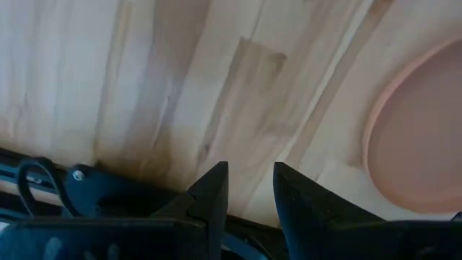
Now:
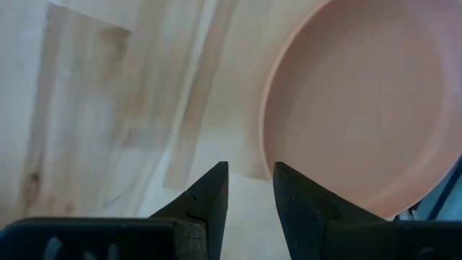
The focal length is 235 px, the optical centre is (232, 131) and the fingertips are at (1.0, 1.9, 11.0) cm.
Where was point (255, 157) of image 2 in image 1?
[356, 151]
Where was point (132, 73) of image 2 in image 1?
[282, 84]
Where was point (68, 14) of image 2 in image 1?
[250, 44]
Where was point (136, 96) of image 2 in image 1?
[280, 100]
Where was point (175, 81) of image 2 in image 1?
[309, 91]
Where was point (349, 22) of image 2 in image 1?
out of view
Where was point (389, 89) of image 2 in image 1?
out of view
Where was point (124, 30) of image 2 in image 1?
[284, 55]
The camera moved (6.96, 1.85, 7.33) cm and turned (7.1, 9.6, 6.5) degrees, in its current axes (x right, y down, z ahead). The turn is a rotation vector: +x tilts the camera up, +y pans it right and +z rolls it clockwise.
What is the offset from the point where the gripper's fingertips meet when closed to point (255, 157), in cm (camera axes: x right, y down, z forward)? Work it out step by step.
Same point in image 1: (356, 151)
Lens distortion: small
Without the rotation = (356, 151) rotated by (-7.1, -9.6, -6.5) degrees = (314, 167)
Disparity in x = 314 - 255 = 59 px
Pixels from centre = 314 - 232 = 82 px
Depth = (focal length * move right - pixels from centre * move ahead) / disparity = (235 * 6.96 - 82 * 7.33) / 59 = (1635.6 - 601.06) / 59 = 1034.54 / 59 = 17.5 cm
Right of the camera = (x - centre x) * depth / focal length = (255 - 232) * 17.5 / 235 = 1.7 cm
Down from the camera = (y - centre y) * depth / focal length = (157 - 131) * 17.5 / 235 = 1.9 cm
Offset = (right, down, depth) - fingertips = (1.7, 1.9, 17.5) - (1.0, 1.9, 11.0) = (0.7, 0.0, 6.5) cm
Is that point where the fingertips would close? no
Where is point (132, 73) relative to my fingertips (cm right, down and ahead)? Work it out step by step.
Same point in image 1: (282, 84)
Lens distortion: small
Without the rotation = (282, 84) rotated by (-7.1, -9.6, -6.5) degrees = (238, 111)
Disparity in x = 238 - 132 = 106 px
Pixels from centre = 238 - 232 = 6 px
Depth = (focal length * move right - pixels from centre * move ahead) / disparity = (235 * 6.96 - 6 * 7.33) / 106 = (1635.6 - 43.98) / 106 = 1591.62 / 106 = 15.0 cm
Right of the camera = (x - centre x) * depth / focal length = (132 - 232) * 15.0 / 235 = -6.4 cm
Down from the camera = (y - centre y) * depth / focal length = (73 - 131) * 15.0 / 235 = -3.7 cm
Offset = (right, down, depth) - fingertips = (-6.4, -3.7, 15.0) - (1.0, 1.9, 11.0) = (-7.4, -5.6, 4.0) cm
Is that point where the fingertips would close? no
